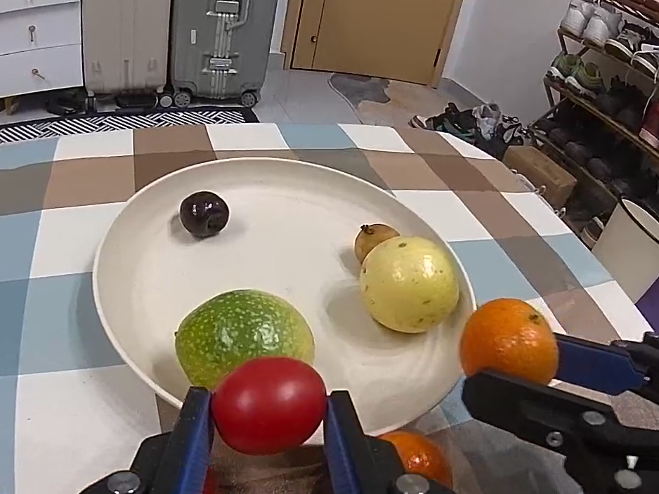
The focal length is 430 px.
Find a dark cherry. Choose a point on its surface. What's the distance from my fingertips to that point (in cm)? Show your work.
Where the fingertips would meet: pixel (266, 401), depth ~ 13.1 cm
Dark cherry: pixel (203, 211), depth ~ 23.7 cm
Forward = object depth - fingertip depth = 23.7 - 13.1 = 10.6 cm
Right of the fingertips ~ -3.6 cm
Down from the fingertips ~ -7.8 cm
Distance = sqrt(forward**2 + right**2 + down**2) = sqrt(10.6**2 + (-3.6)**2 + (-7.8)**2) = 13.6 cm
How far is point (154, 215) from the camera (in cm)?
24.1
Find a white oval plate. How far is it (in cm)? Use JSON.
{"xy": [297, 215], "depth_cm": 27.5}
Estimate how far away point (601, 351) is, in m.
0.132
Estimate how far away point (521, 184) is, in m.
0.391
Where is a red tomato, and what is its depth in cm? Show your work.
Location: (270, 405)
Edges: (215, 422), (325, 386)
Span in the image = sqrt((325 - 215)**2 + (422 - 386)**2) = 116 px
True span ~ 3.1 cm
Depth = focal length * true span / span in the image = 430 * 3.1 / 116 = 11.5 cm
